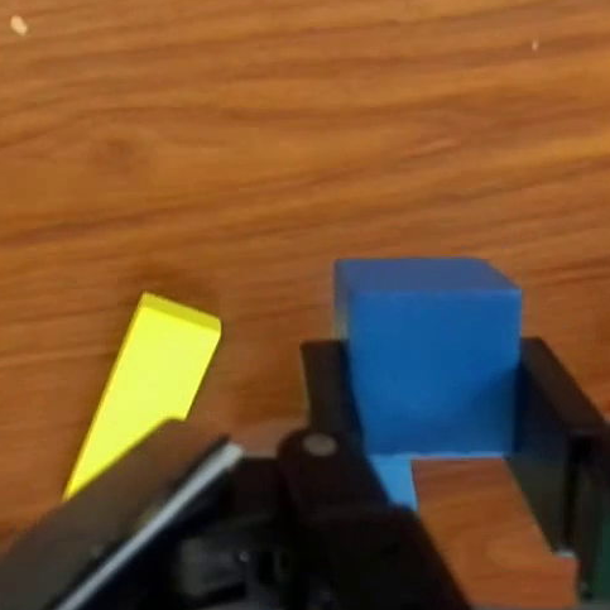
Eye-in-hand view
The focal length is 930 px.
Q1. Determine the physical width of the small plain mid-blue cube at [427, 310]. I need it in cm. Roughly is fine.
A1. about 3 centimetres

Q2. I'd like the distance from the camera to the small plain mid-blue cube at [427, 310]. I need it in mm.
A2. about 162 millimetres

